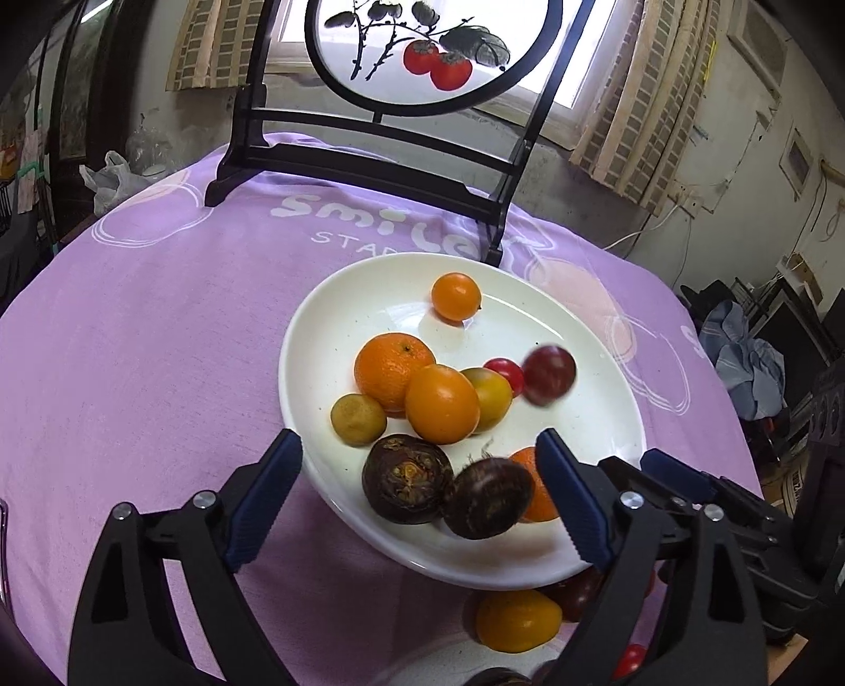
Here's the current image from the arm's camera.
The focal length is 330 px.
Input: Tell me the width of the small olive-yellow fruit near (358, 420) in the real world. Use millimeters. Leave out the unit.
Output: 27
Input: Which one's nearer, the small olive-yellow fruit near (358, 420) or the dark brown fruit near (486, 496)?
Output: dark brown fruit
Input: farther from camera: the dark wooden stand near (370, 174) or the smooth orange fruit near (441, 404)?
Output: dark wooden stand
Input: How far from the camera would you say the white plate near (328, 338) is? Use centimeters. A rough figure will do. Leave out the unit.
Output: 20
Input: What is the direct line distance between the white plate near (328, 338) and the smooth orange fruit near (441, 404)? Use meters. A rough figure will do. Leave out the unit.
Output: 0.10
